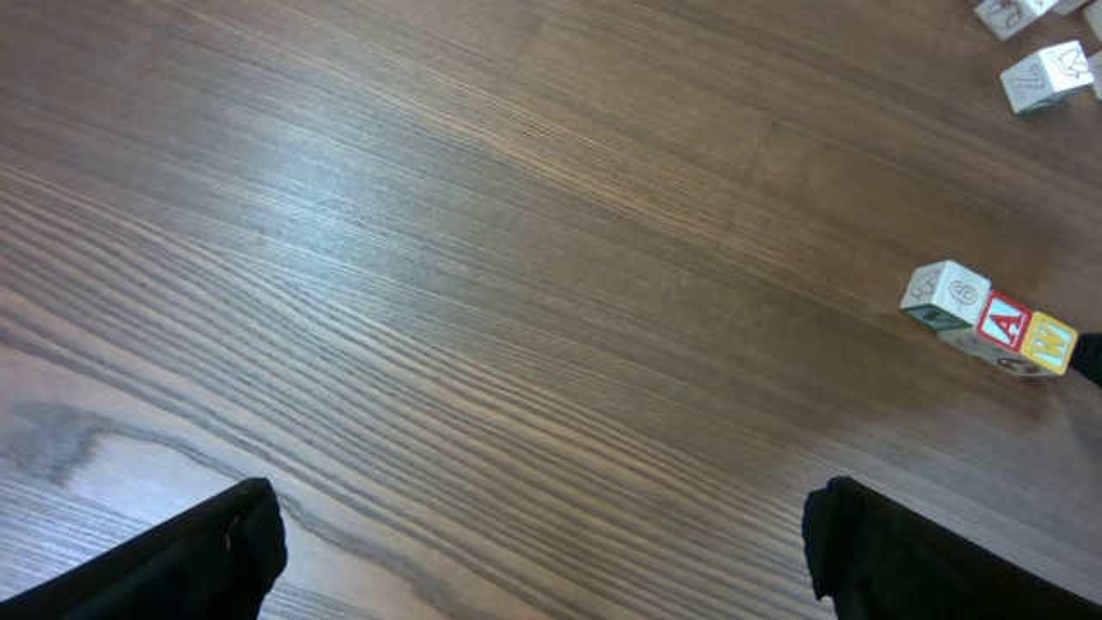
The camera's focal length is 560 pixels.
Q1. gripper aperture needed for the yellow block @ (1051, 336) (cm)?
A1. 2.9 centimeters

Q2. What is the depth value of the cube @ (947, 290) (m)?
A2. 0.327 meters

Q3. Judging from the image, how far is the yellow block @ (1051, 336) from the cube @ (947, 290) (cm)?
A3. 6.9 centimeters

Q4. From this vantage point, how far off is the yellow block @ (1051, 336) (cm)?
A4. 32.8 centimeters

